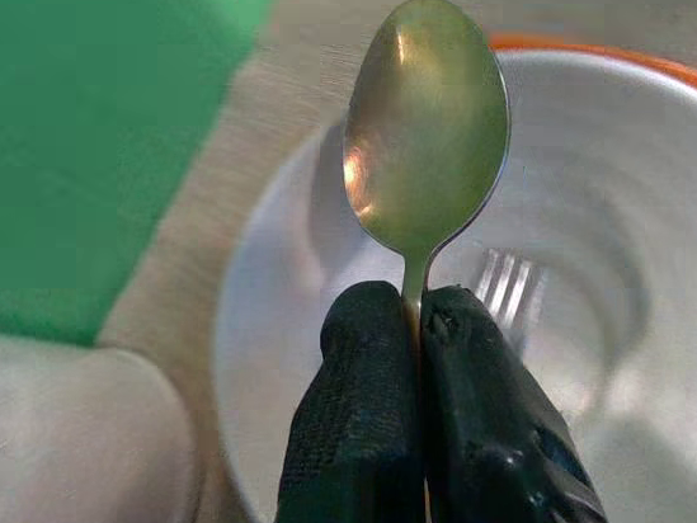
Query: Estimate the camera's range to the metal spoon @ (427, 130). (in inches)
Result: That's 4.5 in.
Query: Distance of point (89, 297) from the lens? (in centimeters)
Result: Maybe 25.4 cm.
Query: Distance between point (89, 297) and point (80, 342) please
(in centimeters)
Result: Best guess: 2.4 cm.
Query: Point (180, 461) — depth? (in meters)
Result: Its depth is about 0.215 m.
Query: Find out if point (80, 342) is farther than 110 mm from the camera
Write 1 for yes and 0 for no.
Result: 1
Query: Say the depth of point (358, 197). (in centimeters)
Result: Depth: 12.0 cm.
